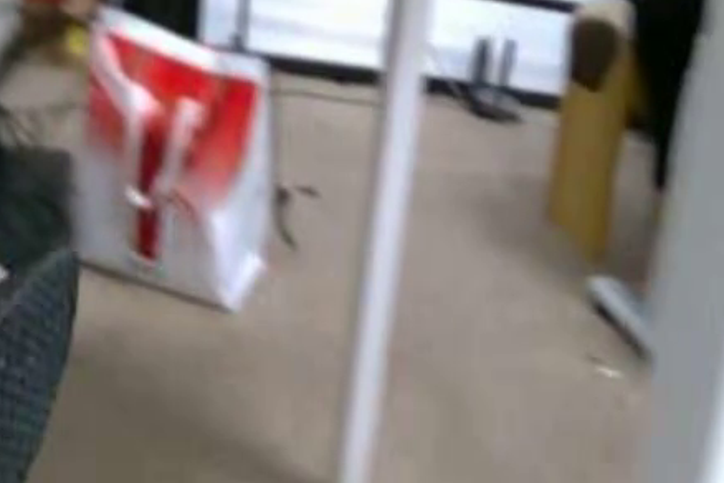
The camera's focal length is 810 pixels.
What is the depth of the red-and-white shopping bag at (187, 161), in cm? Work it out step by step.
Real size ≈ 30.3 cm
Edge pixels: (82, 149), (269, 172)
Size in pixels = sqrt((269 - 82)^2 + (172 - 149)^2) = 188 px
Depth = focal length * real size / size in pixels = 810 * 30.3 / 188 = 130.5 cm
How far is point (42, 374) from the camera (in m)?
0.107
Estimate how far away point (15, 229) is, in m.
1.205
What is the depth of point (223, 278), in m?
1.302
